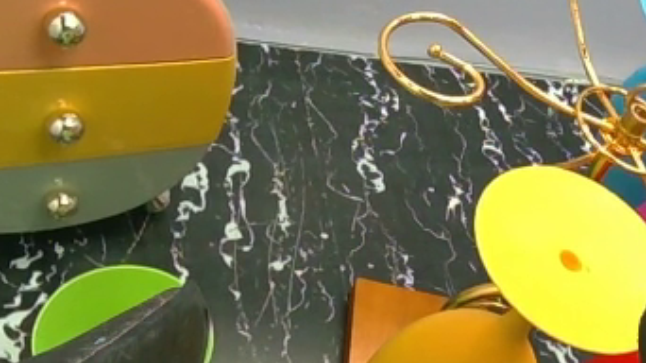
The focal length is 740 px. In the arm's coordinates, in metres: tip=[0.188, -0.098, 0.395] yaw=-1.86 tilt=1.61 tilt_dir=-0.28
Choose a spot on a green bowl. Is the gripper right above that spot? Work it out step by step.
Green bowl: at (99, 293)
Spot straight below the gripper: below the picture
Error right in the picture ≈ -0.089 m
Error up in the picture ≈ 0.138 m
Picture right, in the arm's axes = (cos(yaw), sin(yaw)) = (cos(-1.86), sin(-1.86)) = (-0.285, -0.958)
Picture up, in the arm's axes = (-sin(yaw), cos(yaw)) = (0.958, -0.285)
Move = error right · picture right + error up · picture up = -0.089 · (-0.285, -0.958) + 0.138 · (0.958, -0.285) = (0.158, 0.046) m
New position = tip + move = (0.188, -0.098) + (0.158, 0.046) = (0.346, -0.052) m
Distance to move = √(0.158² + 0.046²) = 0.165 m
Lined up (within 0.02 m)? 0.165 ≥ 0.02, so no
